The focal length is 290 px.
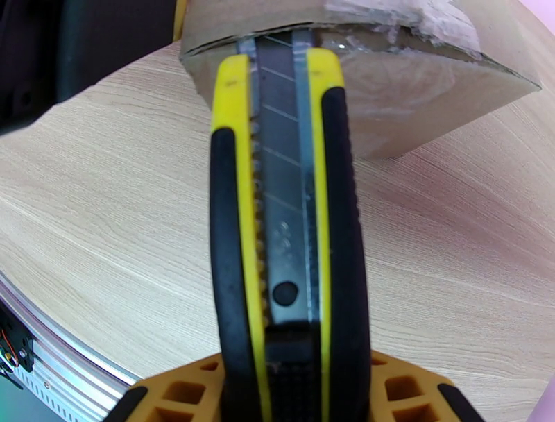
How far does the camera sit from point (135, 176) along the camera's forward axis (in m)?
0.222

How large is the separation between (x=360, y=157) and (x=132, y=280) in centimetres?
21.7

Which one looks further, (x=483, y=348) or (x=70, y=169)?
(x=483, y=348)

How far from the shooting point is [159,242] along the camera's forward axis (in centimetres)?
22.3

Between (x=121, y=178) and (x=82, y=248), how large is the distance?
0.259 ft

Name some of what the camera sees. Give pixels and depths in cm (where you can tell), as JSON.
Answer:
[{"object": "tape", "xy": [417, 21]}, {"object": "yellow-and-black knife", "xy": [229, 208], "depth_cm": 5.8}]

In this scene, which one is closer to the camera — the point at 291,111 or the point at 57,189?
the point at 291,111

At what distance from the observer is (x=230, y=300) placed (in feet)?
0.186

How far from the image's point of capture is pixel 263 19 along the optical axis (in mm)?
63

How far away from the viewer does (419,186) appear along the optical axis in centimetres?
23.2

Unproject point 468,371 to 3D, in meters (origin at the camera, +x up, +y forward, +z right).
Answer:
(-0.171, 0.237, 0.202)

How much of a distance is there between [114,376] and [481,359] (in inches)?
15.62

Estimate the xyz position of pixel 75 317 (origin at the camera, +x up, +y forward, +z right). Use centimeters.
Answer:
(-10.0, 21.8, -21.3)

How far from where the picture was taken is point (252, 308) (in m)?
0.057

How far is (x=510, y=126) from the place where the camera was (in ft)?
0.783

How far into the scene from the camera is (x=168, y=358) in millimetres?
223

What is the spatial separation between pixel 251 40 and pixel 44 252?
29.8 cm

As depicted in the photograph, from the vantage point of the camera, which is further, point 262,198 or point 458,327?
point 458,327
